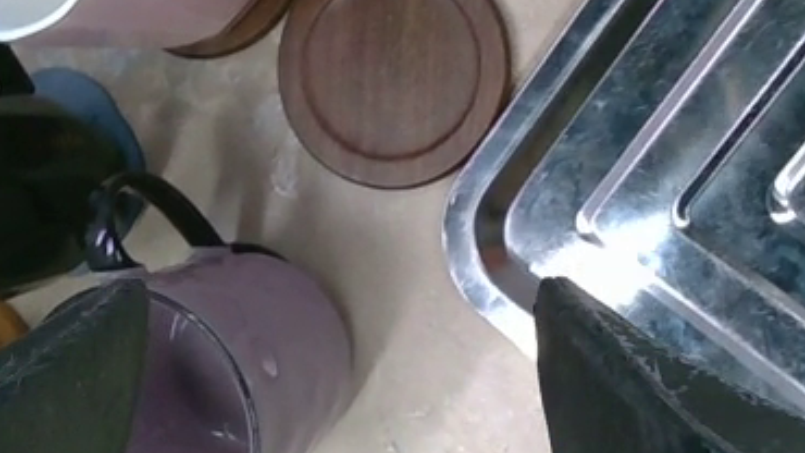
> Is your hand currently to the left of the bare dark brown coaster seen at x=392, y=46? Answer yes or no.
yes
> Is the translucent purple mug found to the left or right of the bare dark brown coaster seen at x=392, y=46 in this wrist-cam image?
left
> In this photo, which way must the bare dark brown coaster seen at x=392, y=46 travel vertically to reach the translucent purple mug: up or down?
down
> Does pushing the gripper 0.028 metres ahead make its fingertips overshoot the translucent purple mug? Answer yes or no.
no
